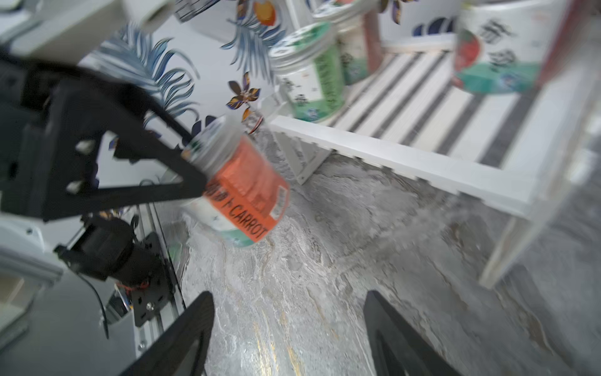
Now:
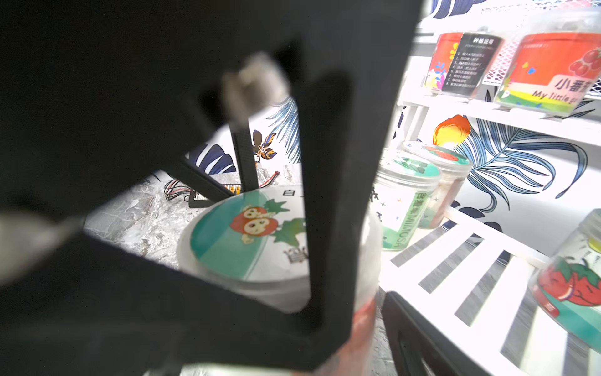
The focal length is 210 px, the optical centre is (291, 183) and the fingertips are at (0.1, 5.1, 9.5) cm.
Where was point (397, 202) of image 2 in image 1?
[305, 77]
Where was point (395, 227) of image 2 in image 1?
[318, 97]
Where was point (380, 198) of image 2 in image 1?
[294, 82]
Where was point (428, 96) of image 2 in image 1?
out of view
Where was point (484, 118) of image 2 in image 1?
out of view
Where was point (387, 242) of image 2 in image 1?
[322, 112]
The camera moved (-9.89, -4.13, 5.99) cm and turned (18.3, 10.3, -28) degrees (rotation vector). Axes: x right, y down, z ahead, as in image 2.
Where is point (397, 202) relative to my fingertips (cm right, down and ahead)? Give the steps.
Same point in image 1: (305, 77)
Lens distortion: small
Corrected for the turn = (305, 77) rotated by (-18.3, -10.3, 28) degrees = (297, 158)
Disparity in x = 297 - 397 = -100 px
Pixels from centre = 297 - 291 = 6 px
Depth = (focal length × move right - pixels from centre × move ahead) / disparity = (210 × (-9.89) - 6 × 5.99) / (-100) = (-2076.9 - 35.94) / (-100) = -2112.84 / (-100) = 21.1 cm
Right of the camera ≈ 10.6 cm
Down from the camera ≈ 1.7 cm
From the fingertips = (right, down, depth) - fingertips = (10.6, 1.7, 21.1) - (0.1, 5.1, 9.5) = (10.5, -3.4, 11.6) cm
Between the fingers? no
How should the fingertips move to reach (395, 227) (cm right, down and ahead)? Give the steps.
Same point in image 1: (318, 97)
Lens distortion: small
Corrected for the turn = (318, 97) rotated by (-18.3, -10.3, 28) degrees = (299, 179)
Disparity in x = 299 - 395 = -96 px
Pixels from centre = 299 - 291 = 8 px
Depth = (focal length × move right - pixels from centre × move ahead) / disparity = (210 × (-9.89) - 8 × 5.99) / (-96) = (-2076.9 - 47.92) / (-96) = -2124.82 / (-96) = 22.1 cm
Right of the camera ≈ 11.1 cm
Down from the camera ≈ 4.3 cm
From the fingertips = (right, down, depth) - fingertips = (11.1, 4.3, 22.1) - (0.1, 5.1, 9.5) = (11.0, -0.8, 12.6) cm
Between the fingers? no
